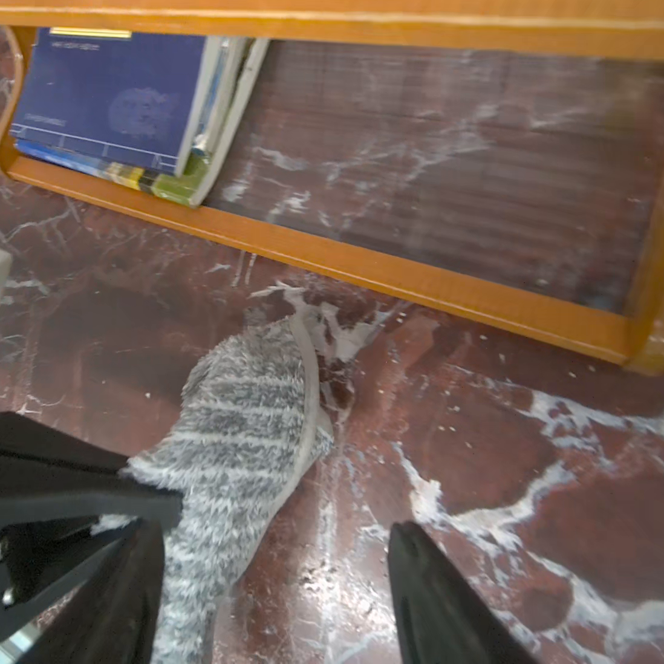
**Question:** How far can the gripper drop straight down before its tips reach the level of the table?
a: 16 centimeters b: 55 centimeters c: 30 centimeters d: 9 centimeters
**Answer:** a: 16 centimeters

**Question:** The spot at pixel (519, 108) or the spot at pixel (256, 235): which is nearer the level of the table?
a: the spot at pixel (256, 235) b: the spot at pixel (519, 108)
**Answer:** b: the spot at pixel (519, 108)

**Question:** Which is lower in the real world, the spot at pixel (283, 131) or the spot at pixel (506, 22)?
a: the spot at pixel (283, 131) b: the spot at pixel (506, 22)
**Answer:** a: the spot at pixel (283, 131)

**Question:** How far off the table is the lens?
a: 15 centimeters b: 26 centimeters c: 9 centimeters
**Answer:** b: 26 centimeters

